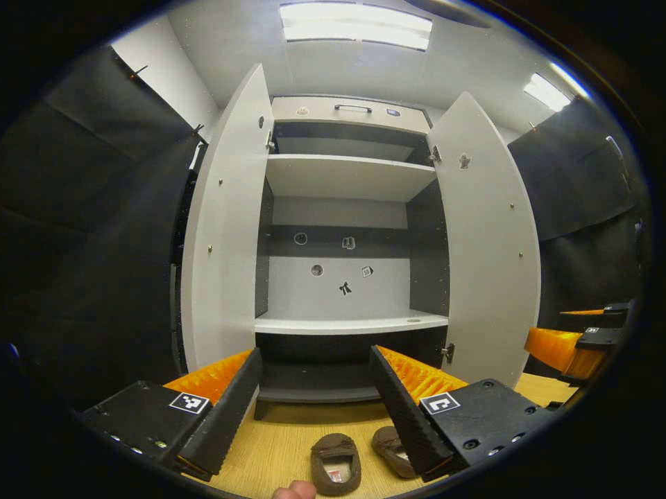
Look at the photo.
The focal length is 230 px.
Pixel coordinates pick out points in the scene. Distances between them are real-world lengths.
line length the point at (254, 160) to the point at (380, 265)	545 mm
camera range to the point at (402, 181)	611 mm
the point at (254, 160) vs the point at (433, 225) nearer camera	The point at (254, 160)
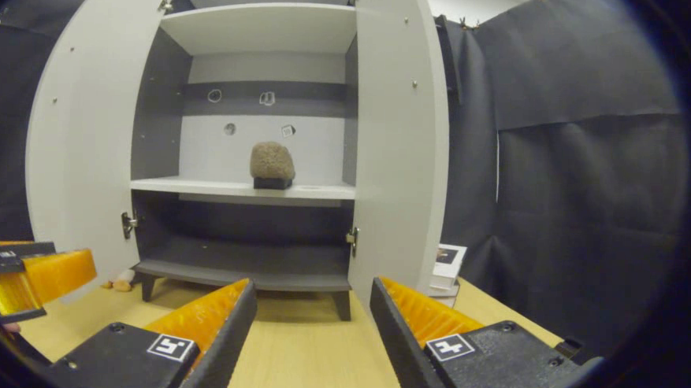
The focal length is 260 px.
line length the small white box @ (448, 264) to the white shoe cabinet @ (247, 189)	560 mm
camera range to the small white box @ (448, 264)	634 mm
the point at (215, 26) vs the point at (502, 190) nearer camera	The point at (215, 26)
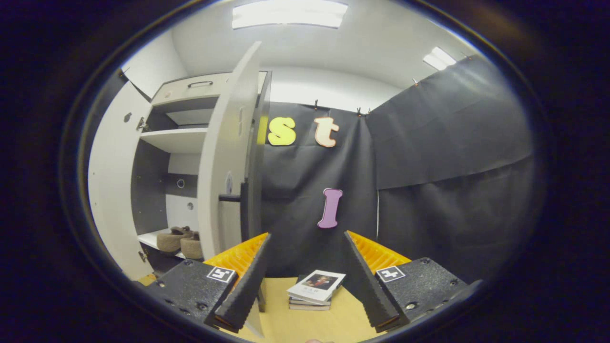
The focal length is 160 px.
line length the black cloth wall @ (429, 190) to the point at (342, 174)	573 mm
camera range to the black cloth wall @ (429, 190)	616 mm
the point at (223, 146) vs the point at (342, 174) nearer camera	The point at (223, 146)
